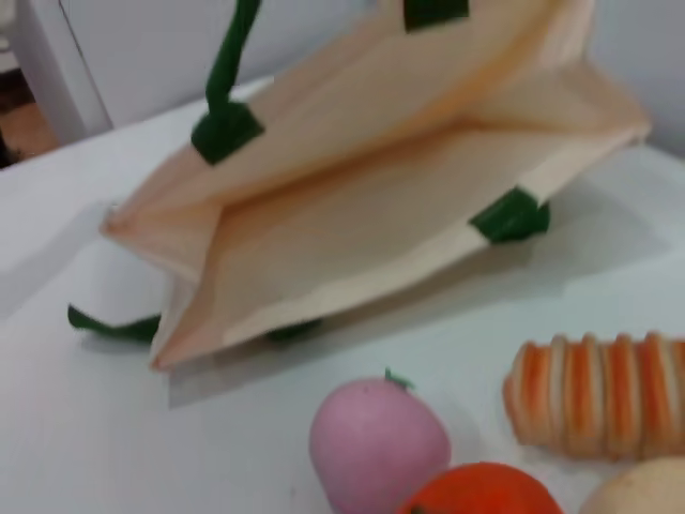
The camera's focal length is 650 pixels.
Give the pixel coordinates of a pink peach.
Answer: 377,443
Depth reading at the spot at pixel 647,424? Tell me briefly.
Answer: The spot at pixel 647,424 has a depth from the camera of 28.4 cm.
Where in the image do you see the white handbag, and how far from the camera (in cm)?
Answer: 364,214, 46.8 cm
